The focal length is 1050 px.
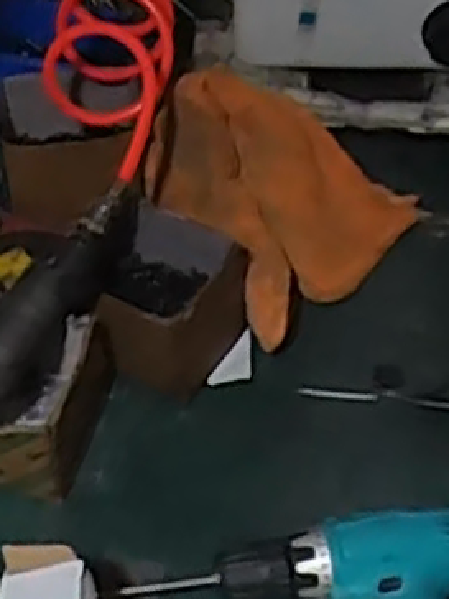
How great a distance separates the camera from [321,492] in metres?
0.803

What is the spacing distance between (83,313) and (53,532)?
0.515 ft

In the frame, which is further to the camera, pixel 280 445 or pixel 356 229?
pixel 356 229

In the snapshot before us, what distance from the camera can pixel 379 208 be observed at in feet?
3.100

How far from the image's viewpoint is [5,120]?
99.1 centimetres

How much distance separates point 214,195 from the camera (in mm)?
916

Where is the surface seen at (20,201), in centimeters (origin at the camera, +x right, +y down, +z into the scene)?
(-18.9, -9.0, 96.0)

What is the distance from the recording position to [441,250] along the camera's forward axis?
97.0 cm

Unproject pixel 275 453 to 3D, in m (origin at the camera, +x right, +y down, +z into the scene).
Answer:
(0.038, 0.116, 0.823)

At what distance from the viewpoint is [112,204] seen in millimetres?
788

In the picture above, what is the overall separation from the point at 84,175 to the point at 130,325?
198mm

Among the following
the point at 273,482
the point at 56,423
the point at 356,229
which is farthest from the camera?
the point at 356,229

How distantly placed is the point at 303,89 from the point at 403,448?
36.9 centimetres

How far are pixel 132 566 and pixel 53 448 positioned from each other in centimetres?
10.9

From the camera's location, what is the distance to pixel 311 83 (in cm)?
101.7

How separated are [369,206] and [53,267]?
1.047ft

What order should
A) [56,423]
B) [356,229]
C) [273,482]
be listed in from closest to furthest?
1. [56,423]
2. [273,482]
3. [356,229]

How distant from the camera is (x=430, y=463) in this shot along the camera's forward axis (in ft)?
2.659

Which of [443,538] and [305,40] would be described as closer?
[443,538]

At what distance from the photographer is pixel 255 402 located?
2.764 ft

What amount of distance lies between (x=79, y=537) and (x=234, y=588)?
0.123m

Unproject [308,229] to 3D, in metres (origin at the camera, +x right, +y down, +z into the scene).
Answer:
(0.072, -0.060, 0.903)

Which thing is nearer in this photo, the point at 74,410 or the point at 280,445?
the point at 74,410
